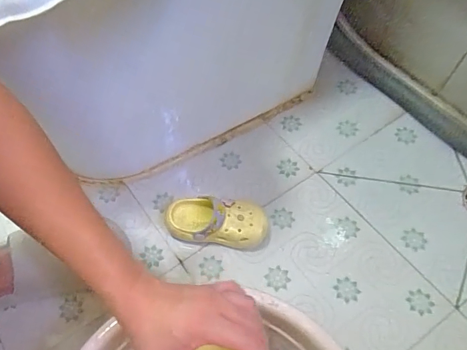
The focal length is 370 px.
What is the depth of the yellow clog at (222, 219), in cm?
61.7
